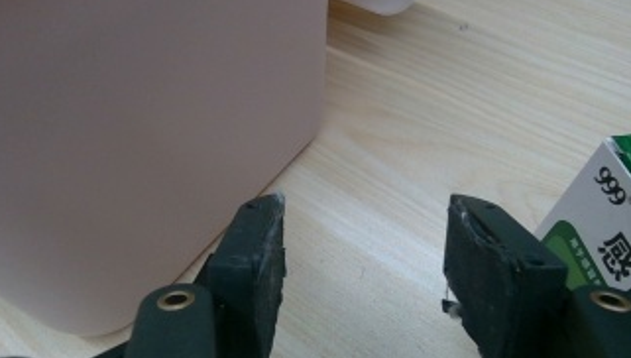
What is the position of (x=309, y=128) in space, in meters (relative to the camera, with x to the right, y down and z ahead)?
(-0.003, -0.024, 0.206)

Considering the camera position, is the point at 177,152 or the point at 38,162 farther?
the point at 177,152

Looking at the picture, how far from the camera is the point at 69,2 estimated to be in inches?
3.43

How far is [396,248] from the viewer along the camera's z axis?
0.580 ft

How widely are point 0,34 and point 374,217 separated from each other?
14.2 centimetres

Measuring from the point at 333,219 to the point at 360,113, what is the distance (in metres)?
0.069

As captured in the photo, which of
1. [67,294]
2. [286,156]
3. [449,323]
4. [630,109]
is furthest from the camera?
[630,109]

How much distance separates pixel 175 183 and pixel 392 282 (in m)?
0.090

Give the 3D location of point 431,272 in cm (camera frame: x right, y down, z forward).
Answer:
(4.7, 3.8, 17.0)

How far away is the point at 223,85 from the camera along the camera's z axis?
13.9cm

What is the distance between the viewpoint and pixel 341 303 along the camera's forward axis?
0.532ft

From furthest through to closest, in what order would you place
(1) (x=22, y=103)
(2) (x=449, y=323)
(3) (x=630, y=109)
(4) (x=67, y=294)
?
1. (3) (x=630, y=109)
2. (2) (x=449, y=323)
3. (4) (x=67, y=294)
4. (1) (x=22, y=103)

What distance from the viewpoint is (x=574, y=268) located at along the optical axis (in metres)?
0.128

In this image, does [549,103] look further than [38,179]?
Yes

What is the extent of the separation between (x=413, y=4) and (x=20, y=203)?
26.8 cm

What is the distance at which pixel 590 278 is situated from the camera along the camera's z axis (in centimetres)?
12.1

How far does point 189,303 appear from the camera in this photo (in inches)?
2.65

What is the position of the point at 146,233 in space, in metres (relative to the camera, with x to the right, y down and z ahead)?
(-0.054, 0.018, 0.139)

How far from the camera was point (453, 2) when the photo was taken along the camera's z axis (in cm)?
29.7

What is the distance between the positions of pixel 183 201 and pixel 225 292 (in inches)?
3.25

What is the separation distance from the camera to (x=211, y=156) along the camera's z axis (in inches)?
5.90

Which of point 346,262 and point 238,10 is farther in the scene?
point 346,262

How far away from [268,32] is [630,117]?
0.202 m
